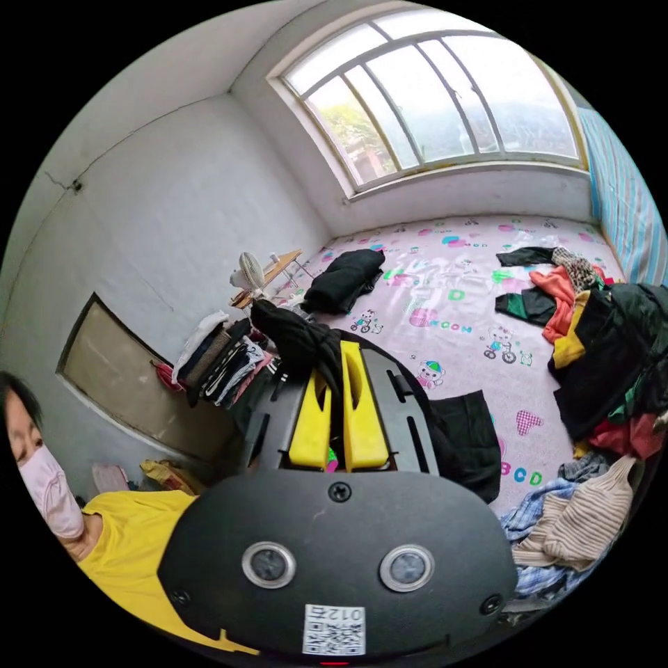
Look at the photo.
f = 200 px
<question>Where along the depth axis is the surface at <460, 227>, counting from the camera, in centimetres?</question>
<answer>about 128.8 cm</answer>
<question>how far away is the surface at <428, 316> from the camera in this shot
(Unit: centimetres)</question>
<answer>about 89.5 cm</answer>
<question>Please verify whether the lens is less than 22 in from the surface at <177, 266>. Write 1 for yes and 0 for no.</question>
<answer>0</answer>
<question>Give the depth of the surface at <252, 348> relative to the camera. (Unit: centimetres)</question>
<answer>about 103.5 cm</answer>
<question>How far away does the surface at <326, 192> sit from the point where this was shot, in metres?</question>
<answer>about 1.994 m</answer>
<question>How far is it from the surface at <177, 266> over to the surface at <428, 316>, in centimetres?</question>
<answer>about 201.2 cm</answer>
